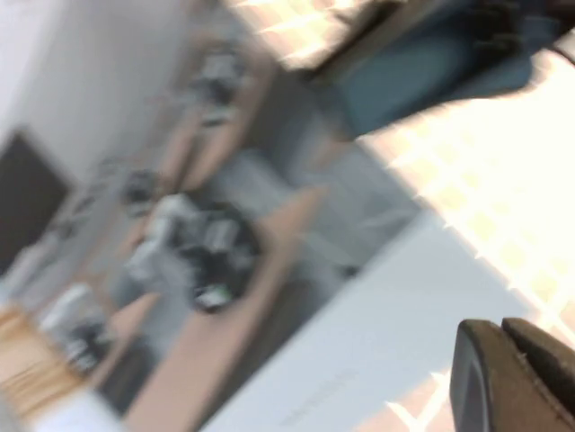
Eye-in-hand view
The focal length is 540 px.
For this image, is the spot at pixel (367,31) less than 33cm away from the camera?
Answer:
Yes.
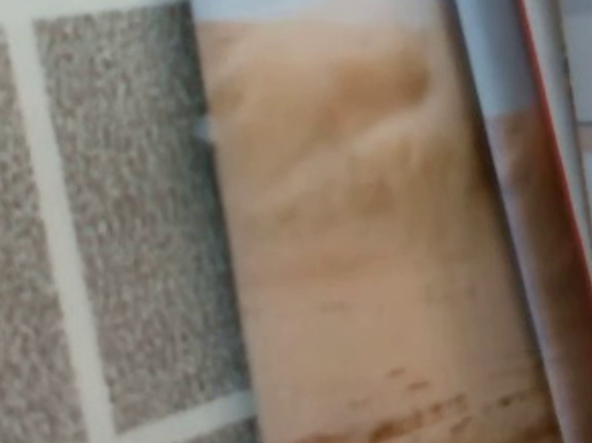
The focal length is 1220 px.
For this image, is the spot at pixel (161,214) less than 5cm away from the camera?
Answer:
No.
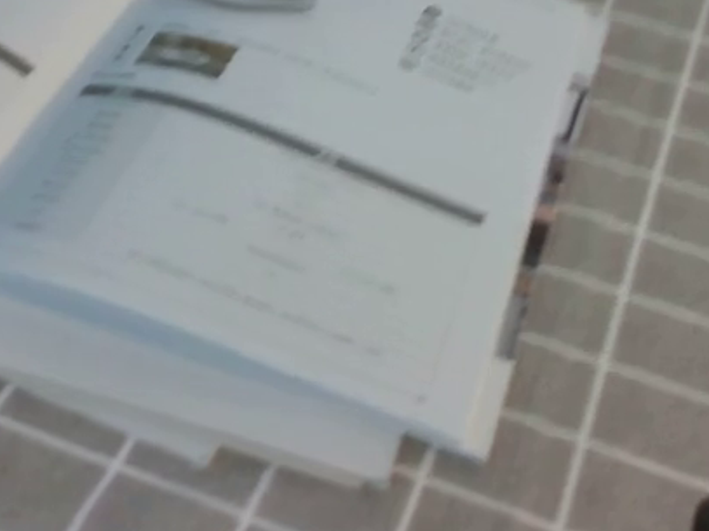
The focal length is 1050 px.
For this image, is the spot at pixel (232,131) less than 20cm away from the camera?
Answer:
No.
